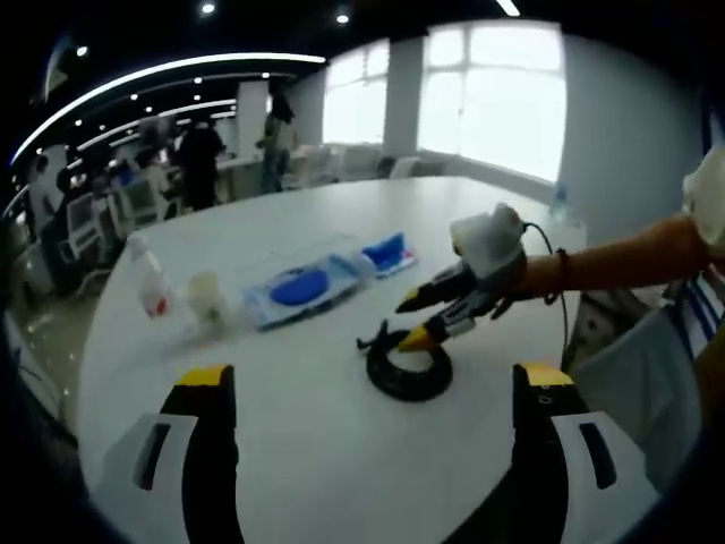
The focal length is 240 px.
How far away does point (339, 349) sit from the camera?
1.009 ft

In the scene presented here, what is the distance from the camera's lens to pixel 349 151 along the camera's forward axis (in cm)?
233.5

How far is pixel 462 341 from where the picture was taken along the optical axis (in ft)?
1.08

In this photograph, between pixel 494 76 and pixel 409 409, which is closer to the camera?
pixel 409 409

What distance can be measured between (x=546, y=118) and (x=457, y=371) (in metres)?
2.39

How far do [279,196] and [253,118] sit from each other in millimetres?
4983

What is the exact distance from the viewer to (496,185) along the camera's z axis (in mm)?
2092

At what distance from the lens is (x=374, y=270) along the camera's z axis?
45.7cm

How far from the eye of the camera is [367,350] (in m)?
0.31

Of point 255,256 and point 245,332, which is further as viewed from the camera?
point 255,256

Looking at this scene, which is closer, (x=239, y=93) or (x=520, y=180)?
(x=520, y=180)

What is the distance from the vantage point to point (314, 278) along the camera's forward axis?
42.5cm

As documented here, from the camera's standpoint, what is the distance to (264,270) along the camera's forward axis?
0.46 meters

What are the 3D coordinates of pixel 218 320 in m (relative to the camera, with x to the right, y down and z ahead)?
(-0.220, 0.078, 0.286)

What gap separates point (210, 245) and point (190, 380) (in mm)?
612

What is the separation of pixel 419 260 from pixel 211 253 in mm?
516

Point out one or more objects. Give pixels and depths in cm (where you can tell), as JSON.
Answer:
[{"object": "round white table", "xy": [340, 453], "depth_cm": 18.3}, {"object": "bare forearm", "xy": [617, 258]}, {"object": "cable", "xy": [403, 375]}, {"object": "bottle", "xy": [150, 289]}]

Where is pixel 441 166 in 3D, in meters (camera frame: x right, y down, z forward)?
(0.790, -1.144, 2.524)
